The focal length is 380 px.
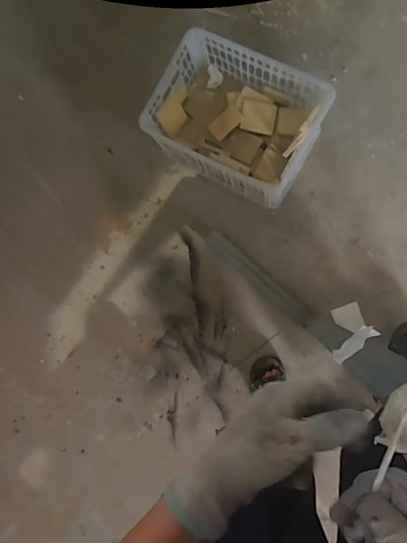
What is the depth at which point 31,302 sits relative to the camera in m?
1.224

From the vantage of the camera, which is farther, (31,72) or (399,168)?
(31,72)

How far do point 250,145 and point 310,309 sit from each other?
0.499 metres

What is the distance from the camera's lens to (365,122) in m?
1.104

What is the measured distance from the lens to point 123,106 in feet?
3.953

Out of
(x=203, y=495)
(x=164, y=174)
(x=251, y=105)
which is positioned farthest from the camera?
(x=164, y=174)

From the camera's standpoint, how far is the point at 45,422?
1.218m

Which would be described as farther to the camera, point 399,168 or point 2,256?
point 2,256

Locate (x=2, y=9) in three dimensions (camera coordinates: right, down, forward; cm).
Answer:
(-64.1, -83.5, 121.6)

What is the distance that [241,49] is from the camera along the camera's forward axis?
0.967 metres

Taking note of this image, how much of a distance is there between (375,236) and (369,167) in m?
0.201

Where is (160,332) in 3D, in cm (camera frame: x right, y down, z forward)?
(-13.3, 18.7, 118.2)

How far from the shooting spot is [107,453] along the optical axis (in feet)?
3.968

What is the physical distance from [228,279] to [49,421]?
0.727 m

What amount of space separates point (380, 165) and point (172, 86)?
24.63 inches

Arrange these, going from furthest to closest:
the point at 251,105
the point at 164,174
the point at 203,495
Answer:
the point at 164,174
the point at 251,105
the point at 203,495

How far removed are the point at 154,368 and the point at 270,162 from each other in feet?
2.297

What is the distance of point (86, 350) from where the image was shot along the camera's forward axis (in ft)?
3.983

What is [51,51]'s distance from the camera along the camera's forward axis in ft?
3.953

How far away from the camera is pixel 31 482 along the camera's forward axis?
1.227m

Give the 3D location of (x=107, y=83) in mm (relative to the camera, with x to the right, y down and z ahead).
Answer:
(-301, -588, 1194)

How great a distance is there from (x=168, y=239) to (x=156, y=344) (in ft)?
1.074

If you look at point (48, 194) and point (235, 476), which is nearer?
point (235, 476)
